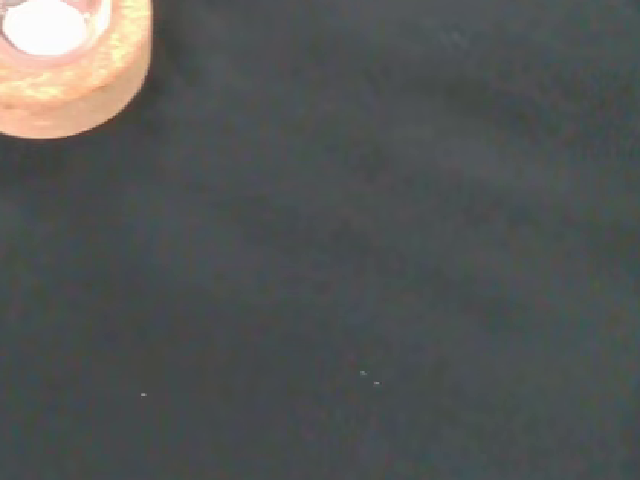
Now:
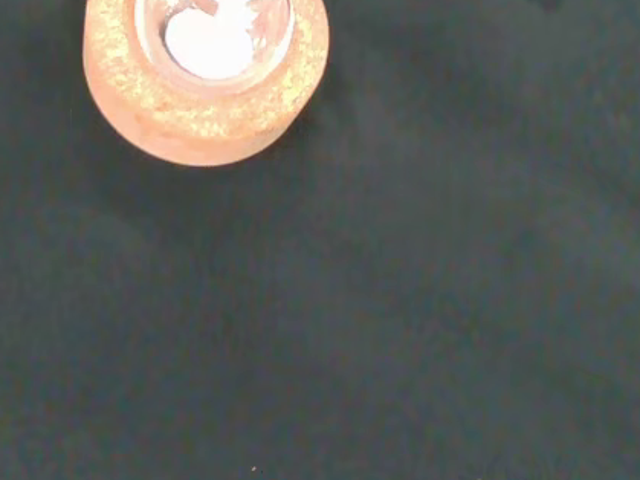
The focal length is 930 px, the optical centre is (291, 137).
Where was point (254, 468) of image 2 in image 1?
[143, 398]
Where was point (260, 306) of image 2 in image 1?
[130, 253]
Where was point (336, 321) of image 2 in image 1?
[206, 255]
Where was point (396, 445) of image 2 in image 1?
[279, 356]
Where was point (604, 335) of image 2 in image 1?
[467, 227]
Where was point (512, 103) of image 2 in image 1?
[348, 39]
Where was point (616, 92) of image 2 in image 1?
[445, 14]
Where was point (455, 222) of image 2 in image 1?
[309, 150]
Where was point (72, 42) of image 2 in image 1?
out of view
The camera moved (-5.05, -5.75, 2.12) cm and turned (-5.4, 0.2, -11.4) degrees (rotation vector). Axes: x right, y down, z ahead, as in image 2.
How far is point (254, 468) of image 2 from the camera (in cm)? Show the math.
In image 1: (143, 398)
Lens distortion: small
Without the rotation = (143, 398) rotated by (5.4, -0.2, 11.4) degrees = (104, 273)
Disparity in y = 273 − 468 = -195 px
Pixels from centre = 273 − 137 = 136 px
Depth = (focal length × move down − pixels from centre × move ahead) ÷ disparity = (930 × (-5.75) − 136 × 2.12) ÷ (-195) = (-5347.5 − 288.32) ÷ (-195) = -5635.82 ÷ (-195) = 28.9 cm
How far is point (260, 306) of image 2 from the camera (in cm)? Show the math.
In image 1: (130, 253)
Lens distortion: small
Without the rotation = (130, 253) rotated by (5.4, -0.2, 11.4) degrees = (117, 131)
Disparity in y = 131 − 306 = -175 px
Pixels from centre = 131 − 137 = -6 px
Depth = (focal length × move down − pixels from centre × move ahead) ÷ disparity = (930 × (-5.75) − (-6) × 2.12) ÷ (-175) = (-5347.5 − (-12.72)) ÷ (-175) = -5334.78 ÷ (-175) = 30.5 cm
